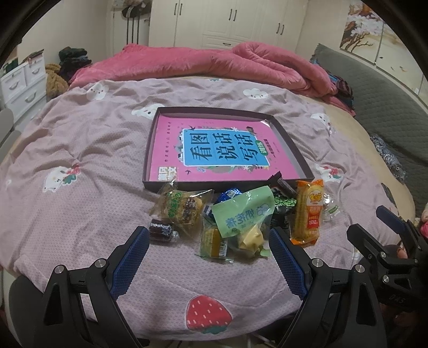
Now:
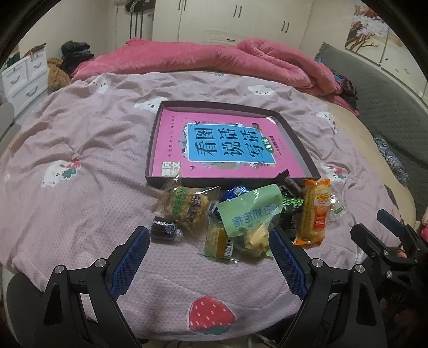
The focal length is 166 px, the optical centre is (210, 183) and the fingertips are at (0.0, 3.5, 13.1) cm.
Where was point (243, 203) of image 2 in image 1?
[236, 204]
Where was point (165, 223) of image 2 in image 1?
[162, 225]
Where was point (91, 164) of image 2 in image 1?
[91, 170]
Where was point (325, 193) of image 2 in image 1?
[318, 193]
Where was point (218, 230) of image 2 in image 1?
[212, 231]
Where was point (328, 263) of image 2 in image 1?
[326, 262]
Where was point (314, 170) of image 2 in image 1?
[308, 171]
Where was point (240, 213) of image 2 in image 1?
[233, 215]
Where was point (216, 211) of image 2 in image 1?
[210, 213]
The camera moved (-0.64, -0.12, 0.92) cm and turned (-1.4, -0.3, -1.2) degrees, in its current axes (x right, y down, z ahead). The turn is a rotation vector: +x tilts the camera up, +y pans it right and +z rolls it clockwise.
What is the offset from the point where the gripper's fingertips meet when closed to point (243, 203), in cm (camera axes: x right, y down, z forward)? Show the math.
Same point in image 1: (236, 204)
Lens distortion: small
Without the rotation = (236, 204) rotated by (1.4, 0.3, 1.2) degrees = (236, 200)
Parallax in x = 236 - 243 = -7 px, too small to triangulate
Depth: about 18.3 cm
Right of the camera = (x - centre x) * depth / focal length = (243 - 210) * 18.3 / 166 = 3.6 cm
Down from the camera = (y - centre y) * depth / focal length = (203 - 183) * 18.3 / 166 = 2.2 cm
From the fingertips = (right, down, depth) - fingertips = (3.6, 2.2, 18.3) - (0.0, 3.5, 13.1) = (3.6, -1.3, 5.2) cm
Between the fingers? no
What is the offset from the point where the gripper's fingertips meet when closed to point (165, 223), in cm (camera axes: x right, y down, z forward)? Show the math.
Same point in image 1: (162, 225)
Lens distortion: small
Without the rotation = (162, 225) rotated by (1.4, 0.3, 1.2) degrees = (162, 220)
Parallax in x = 162 - 165 = -3 px, too small to triangulate
Depth: about 18.5 cm
Right of the camera: about -5.3 cm
Down from the camera: about 4.7 cm
From the fingertips = (right, down, depth) - fingertips = (-5.3, 4.7, 18.5) - (0.0, 3.5, 13.1) = (-5.3, 1.2, 5.4) cm
Between the fingers? no
